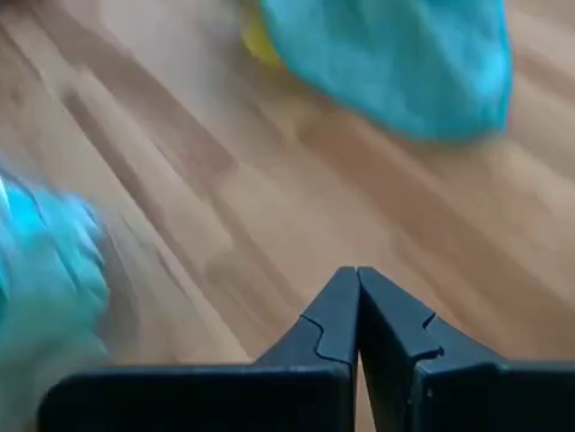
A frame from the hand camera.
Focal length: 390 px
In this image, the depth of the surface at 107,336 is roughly 0.317 m.
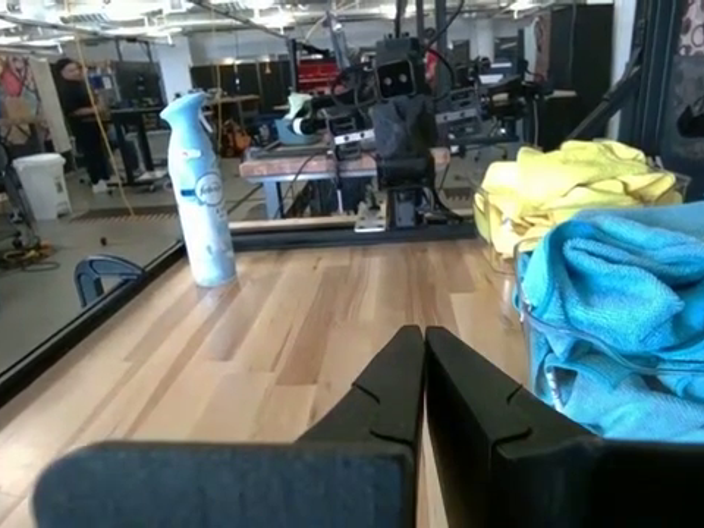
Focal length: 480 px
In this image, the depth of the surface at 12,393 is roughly 0.443 m.
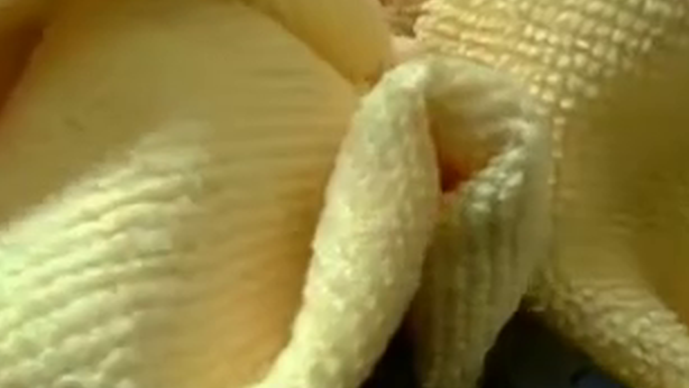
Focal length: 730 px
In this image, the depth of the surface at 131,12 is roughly 0.075 m.
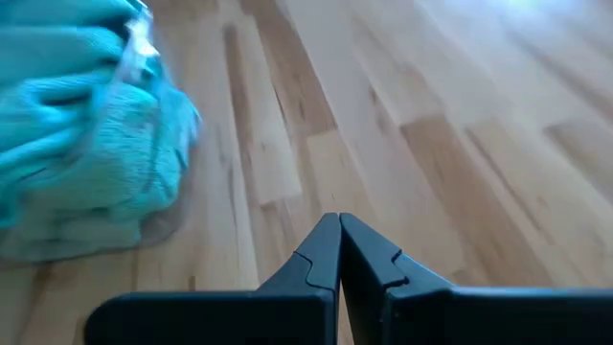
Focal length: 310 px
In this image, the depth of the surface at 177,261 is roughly 0.225 m.
